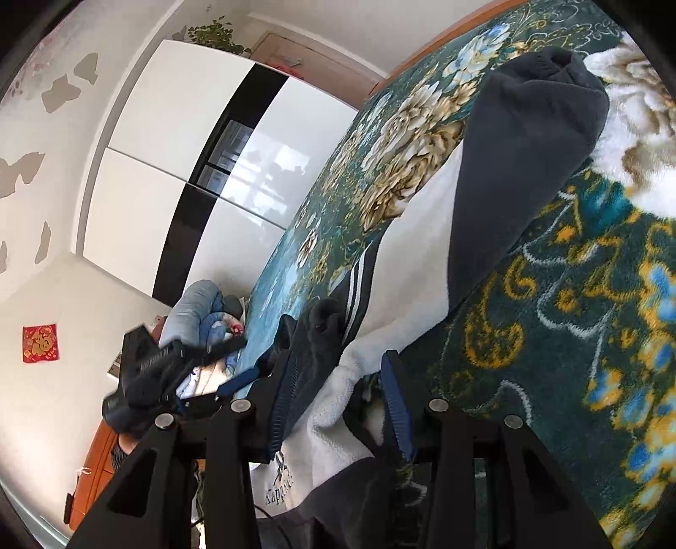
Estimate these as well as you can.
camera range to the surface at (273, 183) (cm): 166.1
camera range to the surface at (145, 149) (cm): 132.5
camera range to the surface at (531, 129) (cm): 11.4
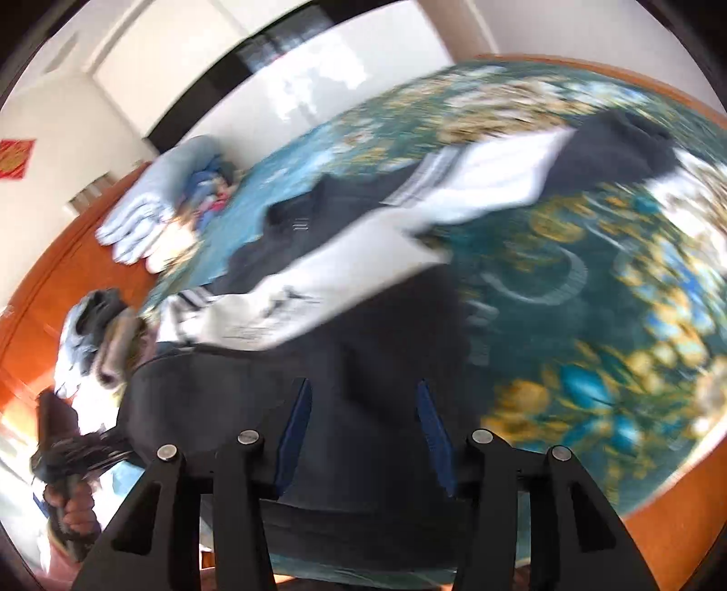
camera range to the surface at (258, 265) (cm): 39.2
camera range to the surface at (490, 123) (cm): 35.1
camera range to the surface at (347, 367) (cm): 19.2
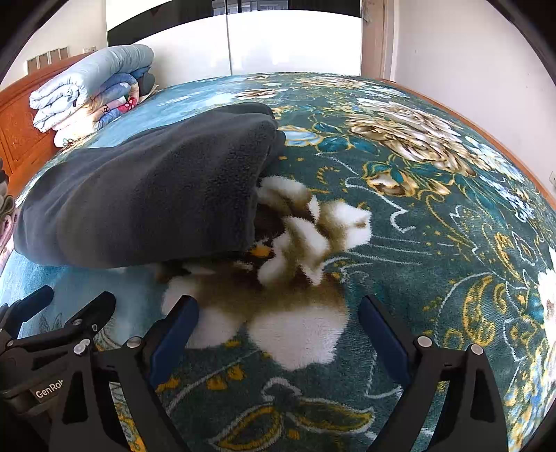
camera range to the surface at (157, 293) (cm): 11.2
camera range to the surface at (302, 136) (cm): 23.8
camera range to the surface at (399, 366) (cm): 6.2
